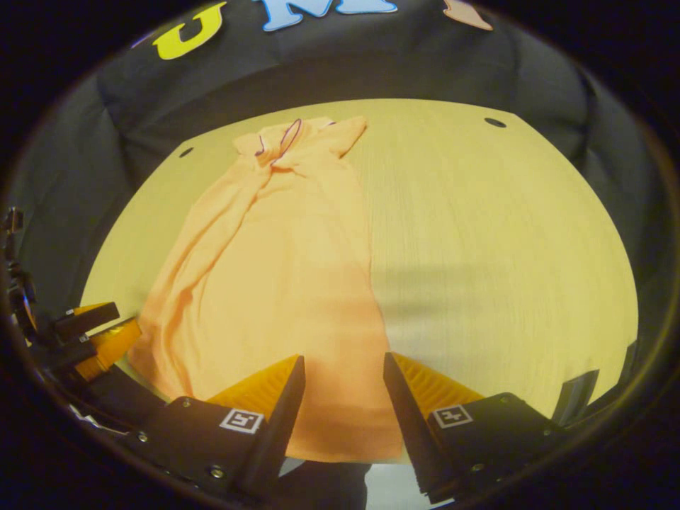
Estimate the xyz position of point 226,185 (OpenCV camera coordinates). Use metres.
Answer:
(-0.166, -0.116, 0.288)

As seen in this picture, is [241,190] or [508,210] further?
[241,190]

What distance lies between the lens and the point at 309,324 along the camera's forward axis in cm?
17.8

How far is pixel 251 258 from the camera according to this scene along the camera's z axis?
0.224m

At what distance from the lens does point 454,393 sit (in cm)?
8.2

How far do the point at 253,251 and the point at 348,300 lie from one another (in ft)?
0.384

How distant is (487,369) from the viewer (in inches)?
5.23

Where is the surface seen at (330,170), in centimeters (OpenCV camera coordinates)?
(-1.2, -12.5, 27.7)

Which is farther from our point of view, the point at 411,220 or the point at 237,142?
the point at 237,142

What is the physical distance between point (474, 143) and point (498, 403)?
0.415 m

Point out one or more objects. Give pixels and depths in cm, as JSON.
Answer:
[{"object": "table", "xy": [489, 248], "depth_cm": 19.3}]

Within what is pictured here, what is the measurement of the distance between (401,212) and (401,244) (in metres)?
0.045

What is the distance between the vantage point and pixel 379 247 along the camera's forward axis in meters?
0.213

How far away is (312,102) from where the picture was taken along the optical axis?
1.653ft

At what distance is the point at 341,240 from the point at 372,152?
7.43 inches

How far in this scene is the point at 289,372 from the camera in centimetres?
11.9

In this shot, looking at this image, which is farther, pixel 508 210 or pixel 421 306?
pixel 508 210

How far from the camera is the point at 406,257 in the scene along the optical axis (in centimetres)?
20.3
